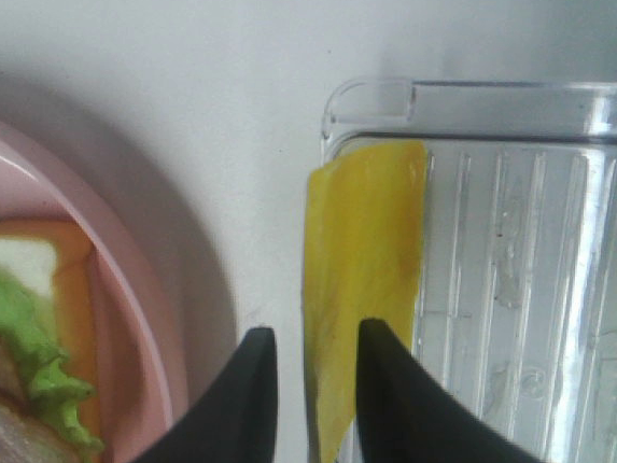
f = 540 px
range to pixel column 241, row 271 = 0.192 m
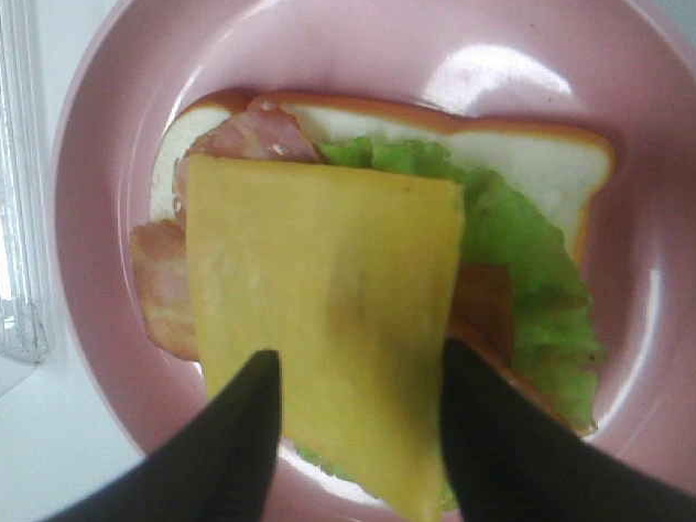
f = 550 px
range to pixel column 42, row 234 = 0.233 m
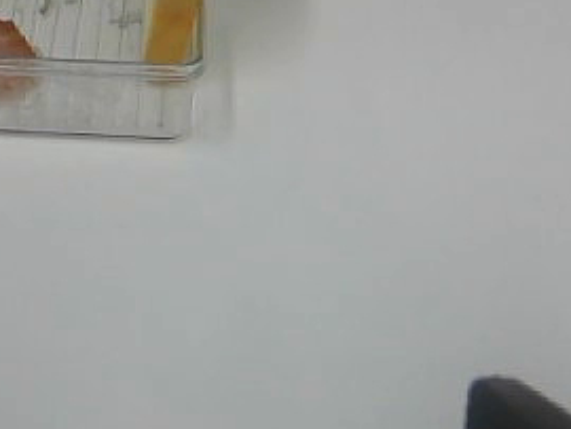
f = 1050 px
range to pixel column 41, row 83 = 0.439 m
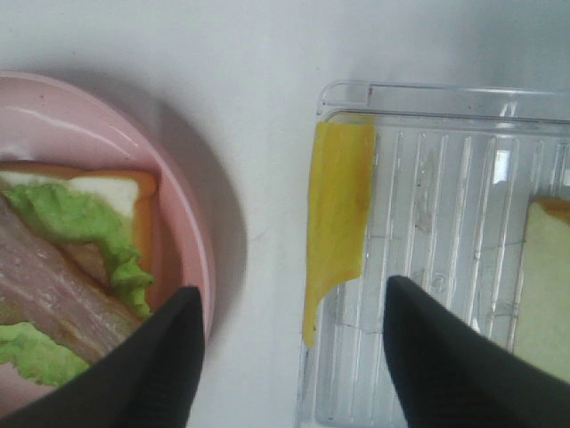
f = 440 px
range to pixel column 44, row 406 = 0.068 m
